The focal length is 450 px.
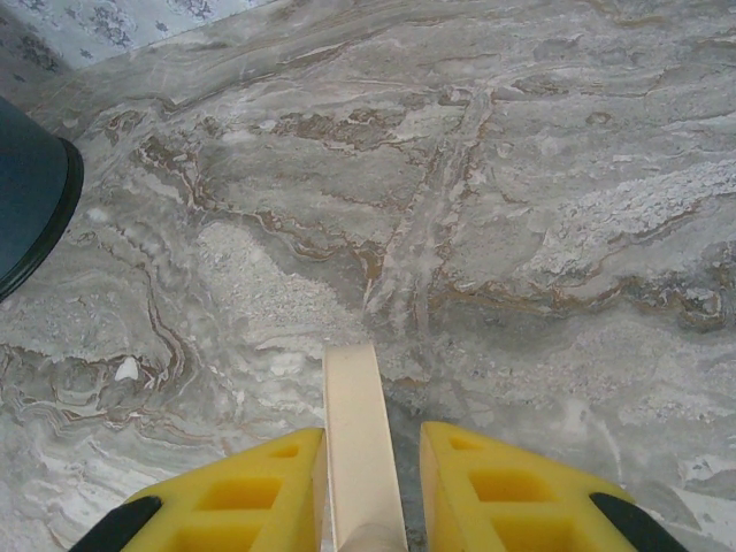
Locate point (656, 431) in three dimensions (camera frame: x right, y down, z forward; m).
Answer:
(0.136, 0.074, 0.211)

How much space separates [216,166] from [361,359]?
0.296 m

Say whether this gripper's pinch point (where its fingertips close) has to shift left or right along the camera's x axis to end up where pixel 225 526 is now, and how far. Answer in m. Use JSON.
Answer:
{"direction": "left", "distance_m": 0.020}

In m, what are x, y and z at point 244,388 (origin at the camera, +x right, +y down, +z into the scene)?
(-0.082, 0.073, 0.293)

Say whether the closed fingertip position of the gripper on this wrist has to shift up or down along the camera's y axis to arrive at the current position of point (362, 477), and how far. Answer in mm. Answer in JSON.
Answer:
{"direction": "down", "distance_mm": 30}

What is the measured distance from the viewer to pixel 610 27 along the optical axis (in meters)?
0.326

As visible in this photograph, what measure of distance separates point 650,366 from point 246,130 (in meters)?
0.361

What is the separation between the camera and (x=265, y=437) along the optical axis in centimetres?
27.3

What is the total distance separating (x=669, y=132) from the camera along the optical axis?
0.275 meters

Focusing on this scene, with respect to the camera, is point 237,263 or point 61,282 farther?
point 61,282

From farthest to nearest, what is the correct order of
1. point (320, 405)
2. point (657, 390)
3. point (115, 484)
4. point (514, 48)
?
point (514, 48), point (115, 484), point (320, 405), point (657, 390)

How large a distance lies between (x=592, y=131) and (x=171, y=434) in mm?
342

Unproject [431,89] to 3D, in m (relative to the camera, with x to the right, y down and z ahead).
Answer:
(0.050, -0.149, 0.357)

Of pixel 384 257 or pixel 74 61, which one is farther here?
pixel 74 61

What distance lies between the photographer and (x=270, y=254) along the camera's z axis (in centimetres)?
33.5

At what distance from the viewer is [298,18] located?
0.462 metres

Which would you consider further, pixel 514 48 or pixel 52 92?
pixel 52 92

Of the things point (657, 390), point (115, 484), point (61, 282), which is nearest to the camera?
point (657, 390)

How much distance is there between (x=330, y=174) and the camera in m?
0.351

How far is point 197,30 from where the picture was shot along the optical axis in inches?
20.49

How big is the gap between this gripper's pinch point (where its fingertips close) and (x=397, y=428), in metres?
0.165

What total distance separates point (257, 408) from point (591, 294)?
211 mm

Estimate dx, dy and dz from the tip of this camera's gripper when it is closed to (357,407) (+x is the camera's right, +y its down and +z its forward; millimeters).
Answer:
(-5, 11, 66)

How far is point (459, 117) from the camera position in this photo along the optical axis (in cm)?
33.4

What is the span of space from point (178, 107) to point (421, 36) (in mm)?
256

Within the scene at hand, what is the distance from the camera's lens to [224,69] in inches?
18.32

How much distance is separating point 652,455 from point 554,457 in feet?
0.141
